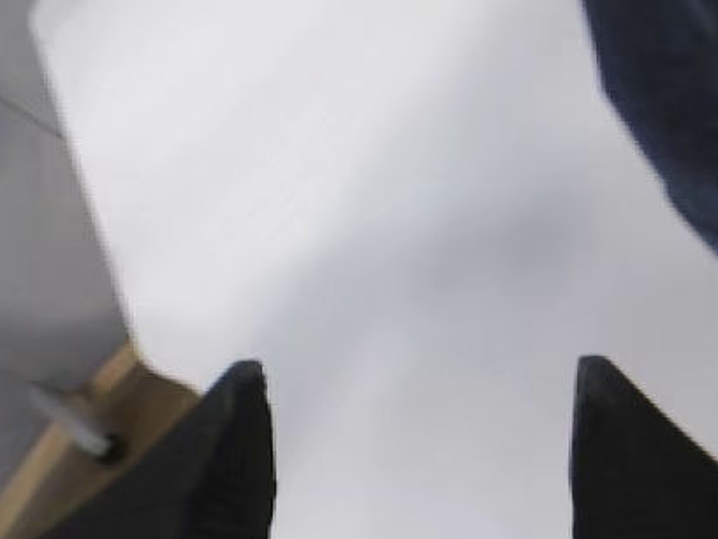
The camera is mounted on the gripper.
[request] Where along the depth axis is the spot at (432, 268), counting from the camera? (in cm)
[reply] ~34.2 cm
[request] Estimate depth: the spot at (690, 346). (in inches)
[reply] ~10.3 in
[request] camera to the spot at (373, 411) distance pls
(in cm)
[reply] ~33.0 cm
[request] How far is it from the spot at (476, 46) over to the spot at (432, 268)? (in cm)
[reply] ~10.8 cm
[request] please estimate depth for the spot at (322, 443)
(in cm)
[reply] ~33.9 cm
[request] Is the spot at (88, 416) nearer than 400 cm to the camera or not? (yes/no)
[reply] yes
